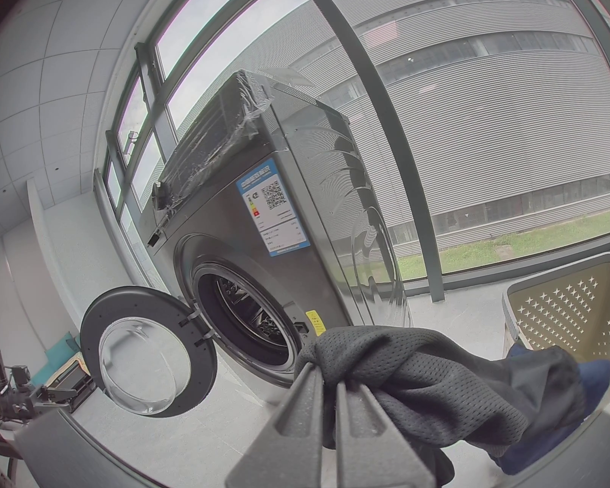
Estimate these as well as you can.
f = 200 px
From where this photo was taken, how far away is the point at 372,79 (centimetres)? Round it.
The camera is 60 cm from the point at 372,79.
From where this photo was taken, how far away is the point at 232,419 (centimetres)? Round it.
The camera is 64 cm from the point at 232,419.
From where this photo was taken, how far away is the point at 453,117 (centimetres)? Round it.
The camera is 62 cm from the point at 453,117.
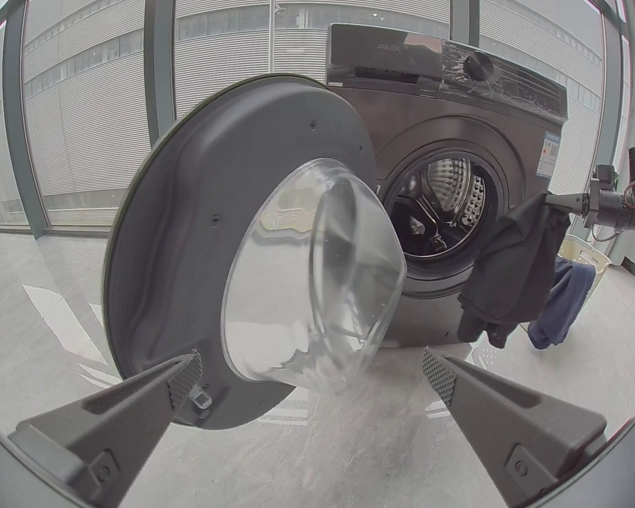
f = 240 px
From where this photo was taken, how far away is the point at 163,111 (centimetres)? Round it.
The camera is 91 cm from the point at 163,111.
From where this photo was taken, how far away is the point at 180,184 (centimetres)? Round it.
The camera is 13 cm from the point at 180,184.
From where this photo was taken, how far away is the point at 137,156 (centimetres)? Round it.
The camera is 106 cm from the point at 137,156.
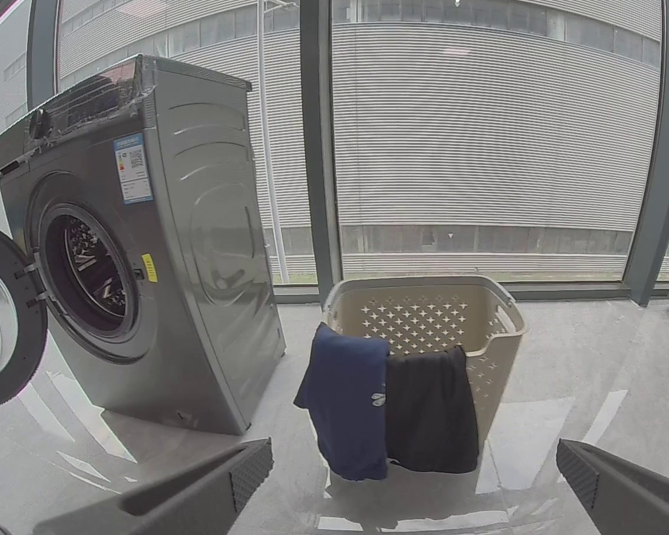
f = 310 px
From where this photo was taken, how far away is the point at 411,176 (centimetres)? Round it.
The camera is 116 cm from the point at 411,176.
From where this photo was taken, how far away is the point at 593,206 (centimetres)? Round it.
The camera is 104 cm from the point at 593,206.
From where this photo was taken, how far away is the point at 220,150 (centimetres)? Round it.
The camera is 67 cm from the point at 220,150.
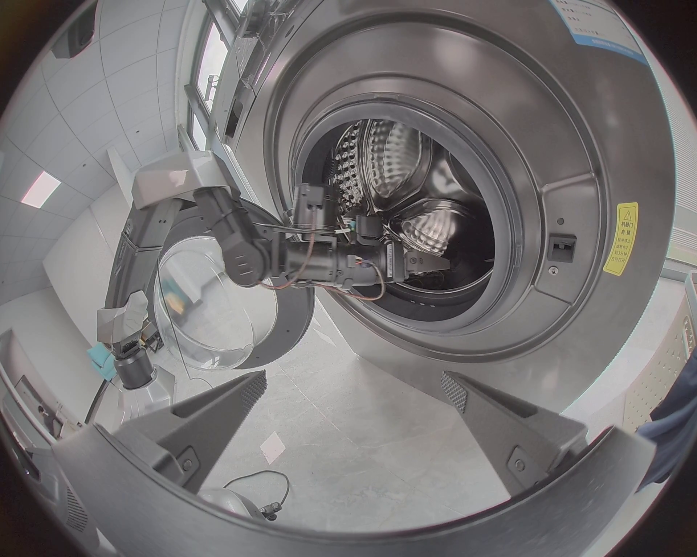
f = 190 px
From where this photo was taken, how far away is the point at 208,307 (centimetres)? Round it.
The camera is 36 cm from the point at 208,307.
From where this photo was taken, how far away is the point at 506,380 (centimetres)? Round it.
The camera is 20 cm from the point at 506,380.
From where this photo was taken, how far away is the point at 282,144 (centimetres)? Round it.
The camera is 23 cm from the point at 282,144.
